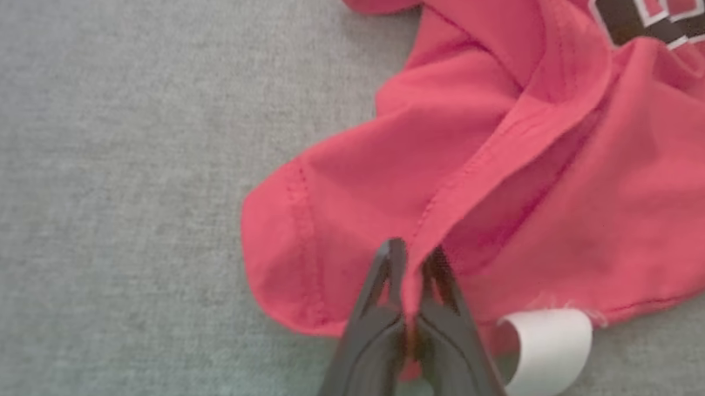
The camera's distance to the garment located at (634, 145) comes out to 0.133 m.
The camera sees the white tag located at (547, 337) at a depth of 0.093 m.
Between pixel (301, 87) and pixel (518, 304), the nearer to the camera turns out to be pixel (518, 304).
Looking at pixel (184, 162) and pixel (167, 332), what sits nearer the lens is pixel (167, 332).
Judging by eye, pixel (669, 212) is 0.129 m from the camera.
